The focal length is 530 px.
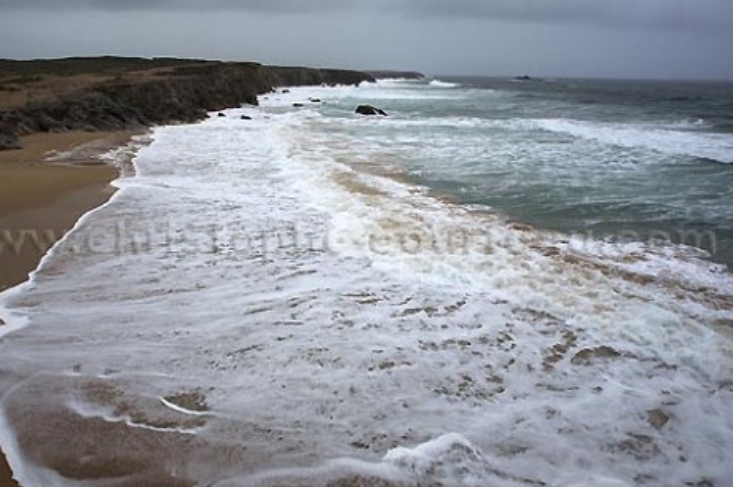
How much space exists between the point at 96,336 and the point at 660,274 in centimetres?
730

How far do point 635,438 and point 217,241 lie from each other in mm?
6327

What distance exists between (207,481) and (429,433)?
5.59 ft

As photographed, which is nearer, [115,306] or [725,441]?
[725,441]

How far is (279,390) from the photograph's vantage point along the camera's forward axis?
4618 mm

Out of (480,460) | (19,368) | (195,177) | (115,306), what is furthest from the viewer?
(195,177)

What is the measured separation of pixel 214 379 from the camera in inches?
187

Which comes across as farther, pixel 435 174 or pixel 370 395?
pixel 435 174

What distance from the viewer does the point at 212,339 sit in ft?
17.7

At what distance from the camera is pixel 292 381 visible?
4.77 m

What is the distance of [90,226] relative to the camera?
29.7 ft

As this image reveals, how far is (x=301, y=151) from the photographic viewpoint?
62.0ft

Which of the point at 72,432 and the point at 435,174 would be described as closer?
the point at 72,432

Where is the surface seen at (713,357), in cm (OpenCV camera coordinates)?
(336, 111, 549)

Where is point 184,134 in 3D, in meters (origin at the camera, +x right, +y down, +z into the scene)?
(-8.29, -4.95, 23.65)

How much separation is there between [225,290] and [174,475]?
3185mm

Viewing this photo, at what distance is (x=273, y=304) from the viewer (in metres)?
6.27

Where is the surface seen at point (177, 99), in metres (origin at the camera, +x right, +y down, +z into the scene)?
(-11.72, -8.93, 32.31)

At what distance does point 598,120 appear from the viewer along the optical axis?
36.3m

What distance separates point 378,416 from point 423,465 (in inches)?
25.1

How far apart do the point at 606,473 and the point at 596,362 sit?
5.24ft

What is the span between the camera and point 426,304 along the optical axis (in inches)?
254

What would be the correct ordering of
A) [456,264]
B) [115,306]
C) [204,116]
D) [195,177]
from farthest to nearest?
1. [204,116]
2. [195,177]
3. [456,264]
4. [115,306]
